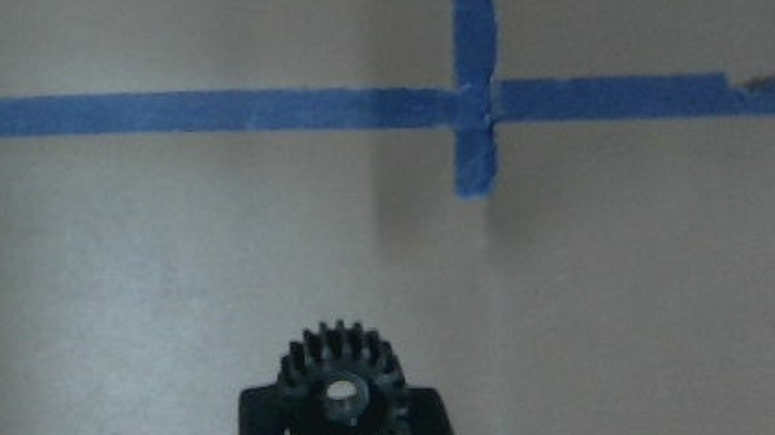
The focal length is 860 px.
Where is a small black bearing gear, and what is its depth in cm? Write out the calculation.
Position in the image: (342, 391)
Opposite edges: (283, 408), (402, 375)
Size in the image = sqrt((402 - 283)^2 + (408 - 375)^2) = 123 px
Physical size: about 2.2 cm
Depth = focal length * physical size / size in the image = 860 * 2.2 / 123 = 15.4 cm
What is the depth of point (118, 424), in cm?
22.2
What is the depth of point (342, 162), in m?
0.20
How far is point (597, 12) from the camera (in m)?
0.19
